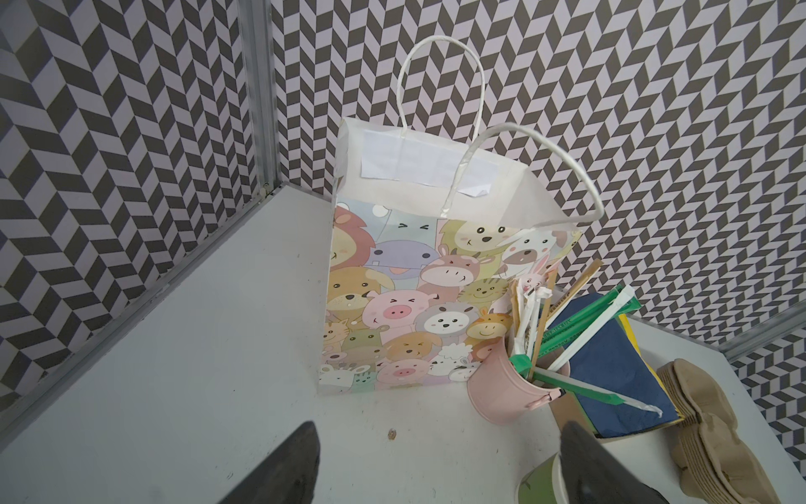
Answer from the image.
gripper-frame offset to the cartoon-animal paper bag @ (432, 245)? A rough figure will do.
right: 4 millimetres, up: 8 millimetres, forward: 133 millimetres

fingertips—the pink bucket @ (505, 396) distance? A rough figure will do.
284 millimetres

